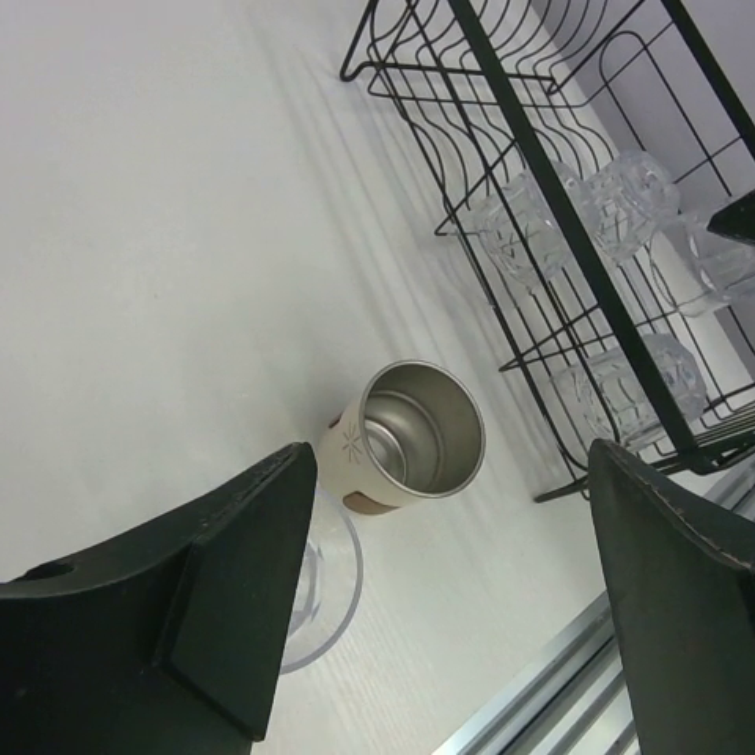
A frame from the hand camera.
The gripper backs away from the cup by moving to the right.
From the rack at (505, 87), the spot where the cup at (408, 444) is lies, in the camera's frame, 0.060 metres left, 0.218 metres down and 0.018 metres forward.
